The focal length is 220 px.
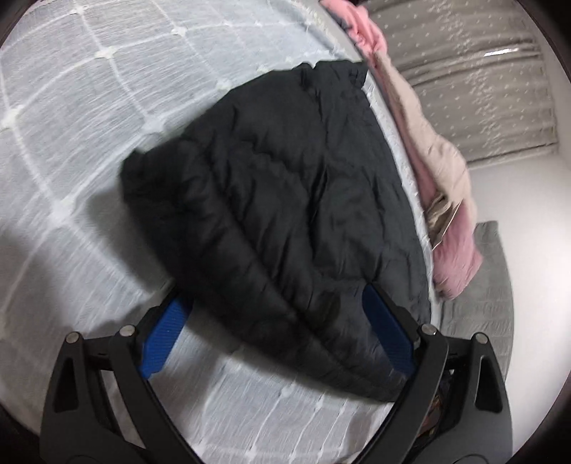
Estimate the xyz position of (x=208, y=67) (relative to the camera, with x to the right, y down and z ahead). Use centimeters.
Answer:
(-4.7, -10.8, 11.4)

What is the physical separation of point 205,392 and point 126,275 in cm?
7.2

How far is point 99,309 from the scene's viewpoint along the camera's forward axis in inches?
2.43

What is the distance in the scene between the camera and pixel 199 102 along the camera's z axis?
0.108 metres

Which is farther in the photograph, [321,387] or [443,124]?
[443,124]

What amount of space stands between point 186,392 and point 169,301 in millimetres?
51

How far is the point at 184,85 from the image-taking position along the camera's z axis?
10.1 cm

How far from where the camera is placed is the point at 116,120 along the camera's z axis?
0.240 ft

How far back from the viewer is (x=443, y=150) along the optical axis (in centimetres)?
67.9

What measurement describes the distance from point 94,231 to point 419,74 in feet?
7.279

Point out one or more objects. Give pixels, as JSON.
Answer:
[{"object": "jacket", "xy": [271, 199]}]

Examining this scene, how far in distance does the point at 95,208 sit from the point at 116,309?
0.042m

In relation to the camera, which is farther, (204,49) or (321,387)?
(321,387)

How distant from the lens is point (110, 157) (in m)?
0.072

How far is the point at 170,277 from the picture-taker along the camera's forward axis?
89 millimetres

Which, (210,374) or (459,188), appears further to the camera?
(459,188)

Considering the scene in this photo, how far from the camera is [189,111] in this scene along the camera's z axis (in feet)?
0.339

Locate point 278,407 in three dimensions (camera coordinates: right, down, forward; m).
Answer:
(0.000, 0.126, 0.116)
